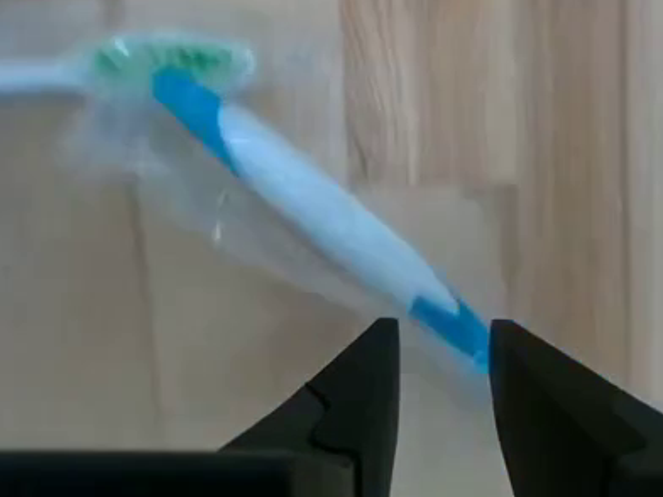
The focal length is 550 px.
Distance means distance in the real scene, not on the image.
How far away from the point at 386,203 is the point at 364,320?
0.090ft

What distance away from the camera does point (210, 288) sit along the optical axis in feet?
0.39

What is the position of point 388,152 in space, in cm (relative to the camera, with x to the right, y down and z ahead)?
(1.3, -2.2, 12.5)

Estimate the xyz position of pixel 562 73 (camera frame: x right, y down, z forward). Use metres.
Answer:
(0.059, -0.045, 0.134)

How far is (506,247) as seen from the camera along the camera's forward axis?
134 millimetres

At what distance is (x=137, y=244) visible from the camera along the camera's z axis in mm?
116

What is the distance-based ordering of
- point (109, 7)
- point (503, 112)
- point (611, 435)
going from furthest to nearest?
point (503, 112)
point (109, 7)
point (611, 435)

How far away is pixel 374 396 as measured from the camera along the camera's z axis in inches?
2.83

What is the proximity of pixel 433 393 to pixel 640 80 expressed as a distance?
0.330 ft

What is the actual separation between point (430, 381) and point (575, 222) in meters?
0.06

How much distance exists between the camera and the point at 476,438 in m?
0.14

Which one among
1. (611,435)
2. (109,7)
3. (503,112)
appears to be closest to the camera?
(611,435)

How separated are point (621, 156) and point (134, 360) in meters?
0.13

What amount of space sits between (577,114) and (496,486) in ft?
0.33

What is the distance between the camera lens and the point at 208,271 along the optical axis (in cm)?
11.9

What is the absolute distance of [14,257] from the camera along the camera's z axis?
0.364 feet

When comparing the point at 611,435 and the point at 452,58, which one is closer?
the point at 611,435

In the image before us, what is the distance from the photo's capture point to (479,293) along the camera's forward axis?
0.13m

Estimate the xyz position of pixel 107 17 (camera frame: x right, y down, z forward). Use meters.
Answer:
(-0.043, -0.045, 0.111)

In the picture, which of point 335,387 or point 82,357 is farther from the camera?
point 82,357

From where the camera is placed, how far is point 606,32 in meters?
0.14

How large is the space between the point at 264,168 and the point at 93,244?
0.04m
